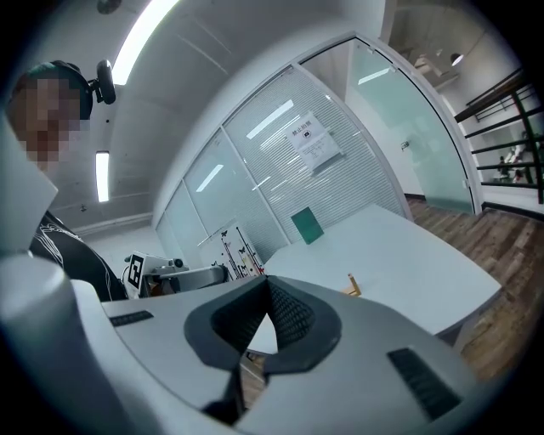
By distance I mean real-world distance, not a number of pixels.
range the spot at (x=373, y=284) to the spot at (x=187, y=227) ... 8ft.
camera range to the spot at (x=187, y=227) ... 7ft.
distance camera to the spot at (x=222, y=178) ... 5ft.
larger camera distance the spot at (x=194, y=147) or the spot at (x=373, y=284) ... The spot at (x=194, y=147).
camera-to-spot at (x=261, y=143) distance ... 4ft.
